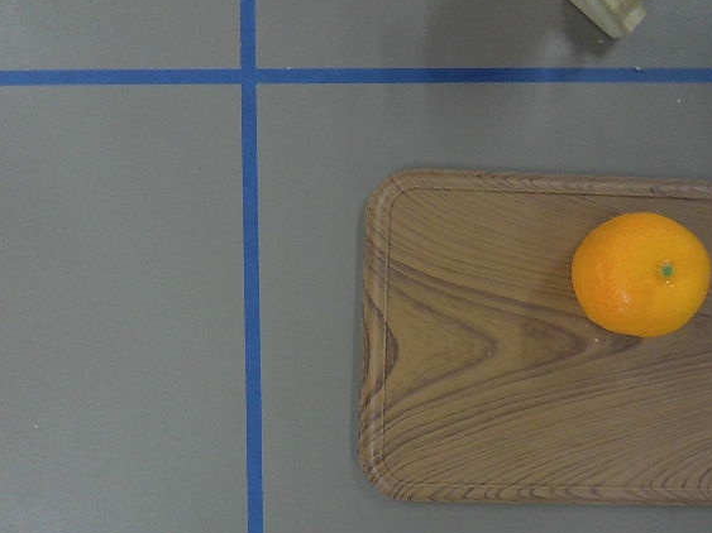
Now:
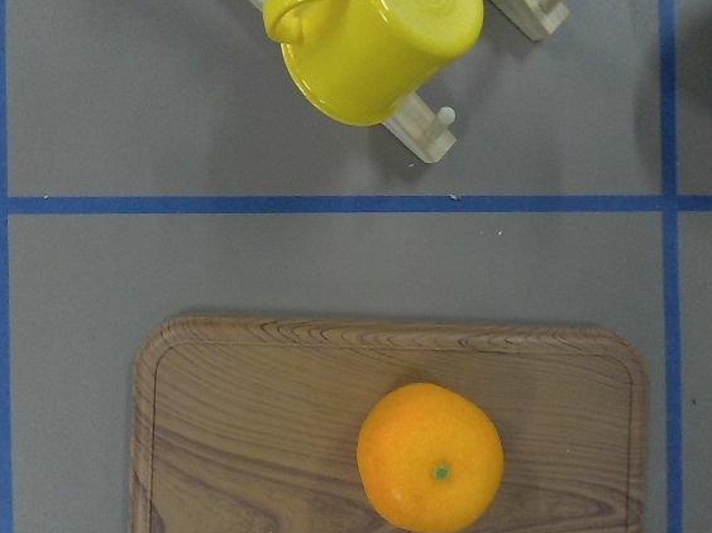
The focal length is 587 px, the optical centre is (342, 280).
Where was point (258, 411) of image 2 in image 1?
[477, 247]
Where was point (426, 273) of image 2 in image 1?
[615, 135]
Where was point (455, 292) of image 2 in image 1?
[641, 151]
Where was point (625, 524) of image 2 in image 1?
out of view
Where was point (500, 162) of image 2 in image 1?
[677, 39]
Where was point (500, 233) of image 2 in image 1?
[679, 100]
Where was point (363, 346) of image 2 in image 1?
[563, 196]
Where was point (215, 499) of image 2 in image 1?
[441, 323]
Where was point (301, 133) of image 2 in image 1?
[505, 13]
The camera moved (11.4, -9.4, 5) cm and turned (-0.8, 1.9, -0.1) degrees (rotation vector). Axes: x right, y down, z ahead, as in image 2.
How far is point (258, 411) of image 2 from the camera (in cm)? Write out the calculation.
In image 1: (477, 247)
Lens distortion: small
With the camera's turn undone = (477, 247) rotated by (0.8, -1.9, 0.1) degrees = (457, 239)
Disparity in x = 457 - 258 = 199 px
Pixels from centre = 457 - 342 = 115 px
Depth = (focal length * move right - pixels from centre * move ahead) / disparity = (587 * 11.4 - 115 * 5) / 199 = (6691.8 - 575) / 199 = 6116.8 / 199 = 30.7 cm
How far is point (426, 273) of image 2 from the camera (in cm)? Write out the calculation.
In image 1: (615, 135)
Lens distortion: small
With the camera's turn undone = (615, 135) rotated by (0.8, -1.9, 0.1) degrees = (593, 129)
Disparity in x = 593 - 426 = 167 px
Pixels from centre = 593 - 342 = 251 px
Depth = (focal length * move right - pixels from centre * move ahead) / disparity = (587 * 11.4 - 251 * 5) / 167 = (6691.8 - 1255) / 167 = 5436.8 / 167 = 32.6 cm
